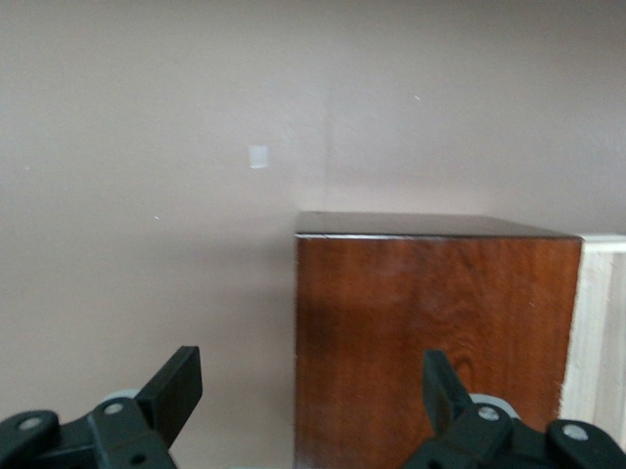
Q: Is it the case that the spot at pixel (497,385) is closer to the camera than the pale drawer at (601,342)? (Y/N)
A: Y
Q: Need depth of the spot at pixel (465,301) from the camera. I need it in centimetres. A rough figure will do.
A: 34 cm
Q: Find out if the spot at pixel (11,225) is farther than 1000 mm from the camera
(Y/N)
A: N
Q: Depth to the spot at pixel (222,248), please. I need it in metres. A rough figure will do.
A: 0.54 m
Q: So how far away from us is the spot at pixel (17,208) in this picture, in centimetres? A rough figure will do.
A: 52 cm
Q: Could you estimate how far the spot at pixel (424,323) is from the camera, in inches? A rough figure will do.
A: 13 in
